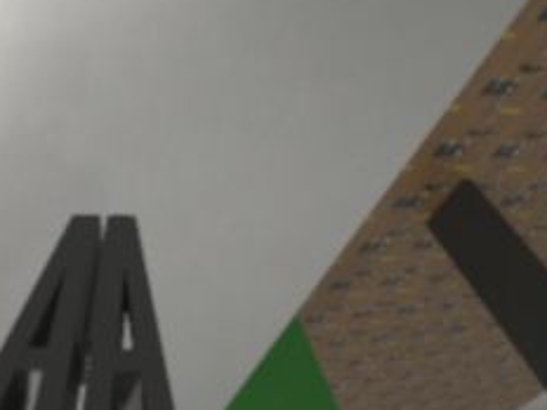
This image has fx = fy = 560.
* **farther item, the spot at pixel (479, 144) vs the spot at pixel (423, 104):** the spot at pixel (479, 144)
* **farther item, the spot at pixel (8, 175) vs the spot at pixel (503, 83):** the spot at pixel (503, 83)
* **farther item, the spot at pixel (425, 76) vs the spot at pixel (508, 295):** the spot at pixel (508, 295)
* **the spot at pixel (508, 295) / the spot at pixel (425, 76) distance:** 6 feet
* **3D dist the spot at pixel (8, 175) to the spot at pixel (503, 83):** 6 feet
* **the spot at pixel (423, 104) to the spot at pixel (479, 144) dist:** 5 feet
